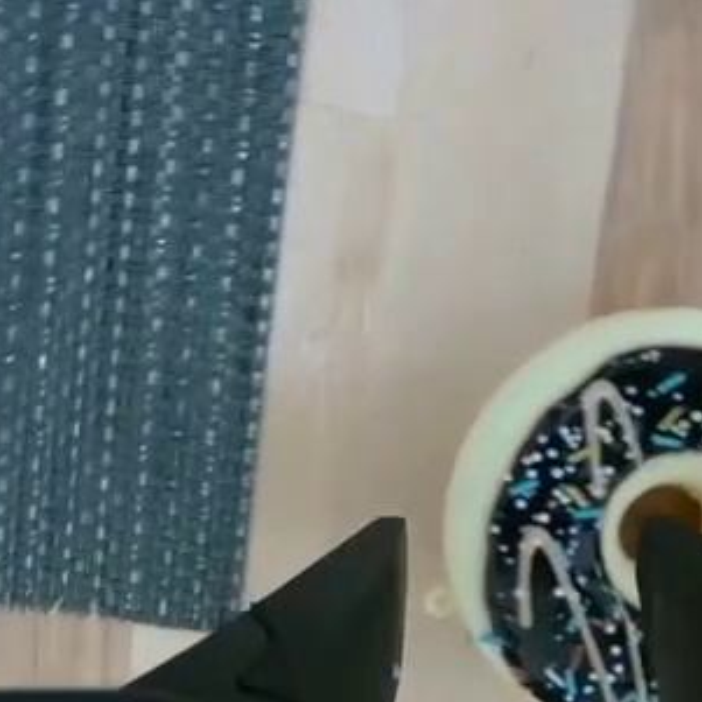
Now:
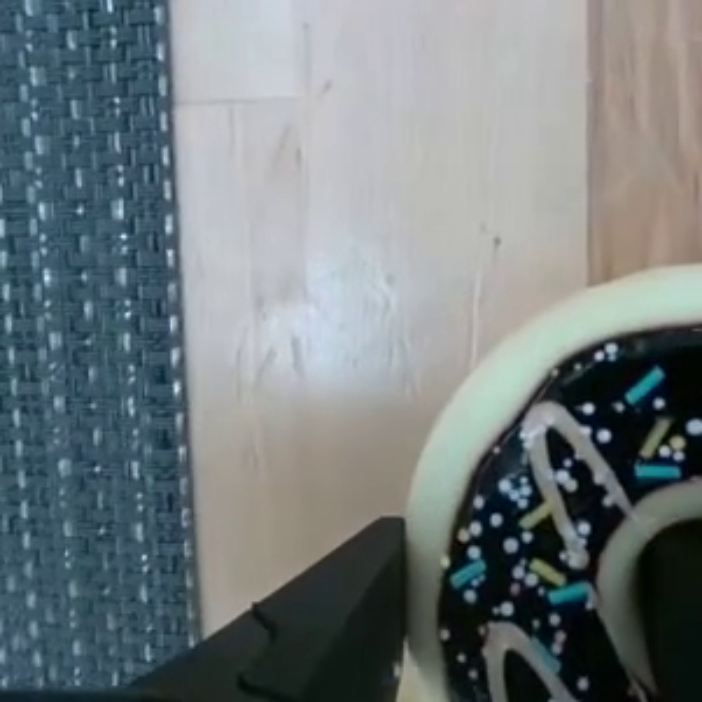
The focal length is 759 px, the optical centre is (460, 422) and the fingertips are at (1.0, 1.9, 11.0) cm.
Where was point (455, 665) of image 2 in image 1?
[497, 553]
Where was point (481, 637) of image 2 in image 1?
[521, 535]
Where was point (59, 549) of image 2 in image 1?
[136, 444]
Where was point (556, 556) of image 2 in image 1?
[585, 486]
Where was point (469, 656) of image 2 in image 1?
[509, 547]
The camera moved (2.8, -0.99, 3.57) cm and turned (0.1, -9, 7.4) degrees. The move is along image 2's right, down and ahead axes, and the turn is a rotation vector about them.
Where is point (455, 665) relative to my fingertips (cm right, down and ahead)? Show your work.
In image 1: (497, 553)
Lens distortion: small
Corrected for the turn = (497, 553) rotated by (-0.1, 9, -7.4) degrees = (635, 543)
Parallax in x = 635 - 455 = 180 px
Pixels from centre = 635 - 460 = 175 px
Depth = (focal length * move right - pixels from centre * move ahead) / parallax = (759 * 2.8 - 175 * 3.57) / 180 = (2125.2 - 624.75) / 180 = 1500.45 / 180 = 8.3 cm
Right of the camera = (x - centre x) * depth / focal length = (455 - 460) * 8.3 / 759 = -0.1 cm
Down from the camera = (y - centre y) * depth / focal length = (665 - 422) * 8.3 / 759 = 2.7 cm
From the fingertips = (right, down, depth) - fingertips = (-0.1, 2.7, 8.3) - (1.0, 1.9, 11.0) = (-1.1, 0.8, -2.7) cm
Between the fingers? maybe
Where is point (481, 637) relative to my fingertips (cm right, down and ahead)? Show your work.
In image 1: (521, 535)
Lens distortion: small
Corrected for the turn = (521, 535) rotated by (-0.1, 9, -7.4) degrees = (658, 523)
Parallax in x = 658 - 481 = 177 px
Pixels from centre = 658 - 460 = 198 px
Depth = (focal length * move right - pixels from centre * move ahead) / parallax = (759 * 2.8 - 198 * 3.57) / 177 = (2125.2 - 706.86) / 177 = 1418.34 / 177 = 8.0 cm
Right of the camera = (x - centre x) * depth / focal length = (481 - 460) * 8.0 / 759 = 0.2 cm
Down from the camera = (y - centre y) * depth / focal length = (637 - 422) * 8.0 / 759 = 2.3 cm
From the fingertips = (right, down, depth) - fingertips = (0.2, 2.3, 8.0) - (1.0, 1.9, 11.0) = (-0.8, 0.4, -3.0) cm
Between the fingers? maybe
